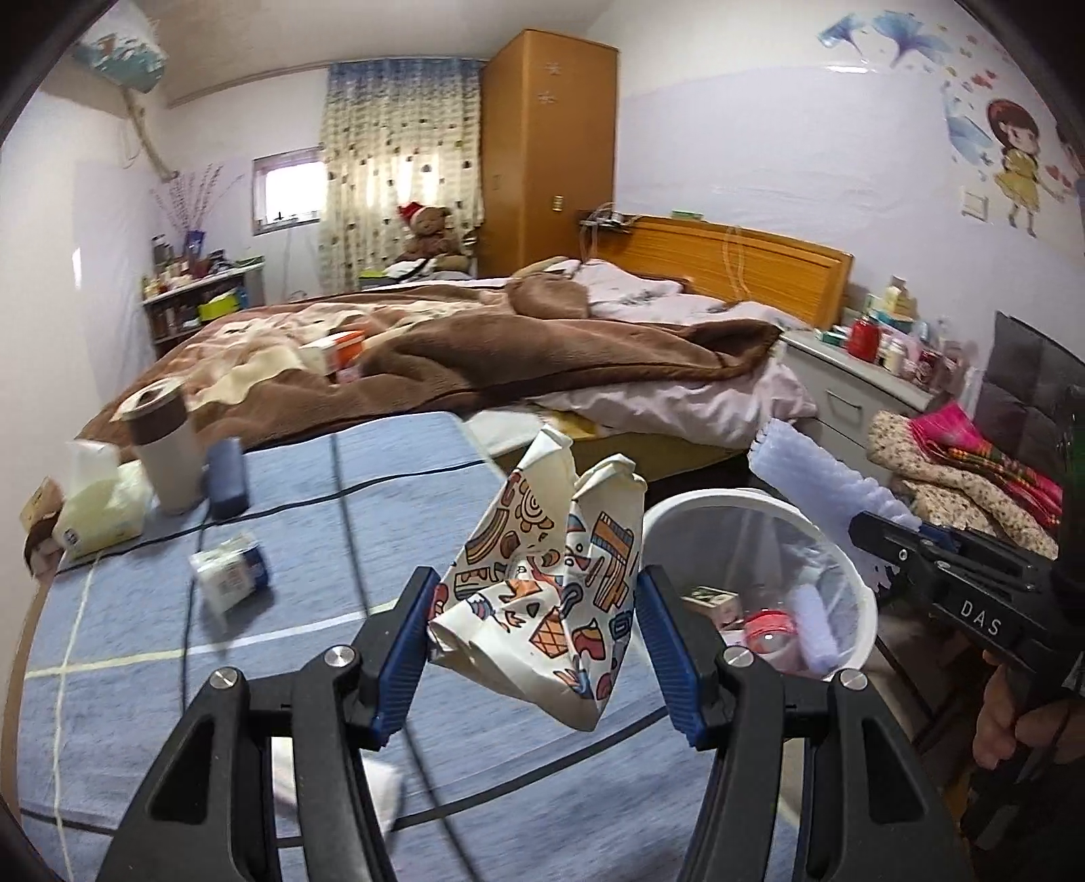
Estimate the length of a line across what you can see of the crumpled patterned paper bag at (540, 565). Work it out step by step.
Real span ≈ 4.6 cm
Opposite edges: (473, 534), (633, 608)
Apparent span = √((633 − 473)² + (608 − 534)²) = 176 px
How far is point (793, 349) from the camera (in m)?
0.80
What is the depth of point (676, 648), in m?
0.08
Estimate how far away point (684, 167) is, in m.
1.42
